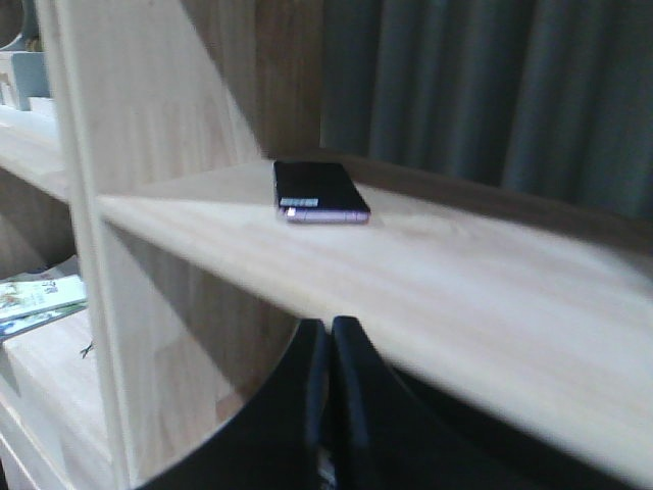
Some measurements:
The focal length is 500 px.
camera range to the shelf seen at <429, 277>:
31.6cm
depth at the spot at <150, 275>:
50.3cm
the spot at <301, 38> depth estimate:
57.1cm
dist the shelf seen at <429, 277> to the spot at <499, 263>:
5.5cm
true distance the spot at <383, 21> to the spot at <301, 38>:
12.6cm
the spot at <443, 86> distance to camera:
62.4cm
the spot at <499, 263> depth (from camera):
33.7cm
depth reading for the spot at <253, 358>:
66.1cm
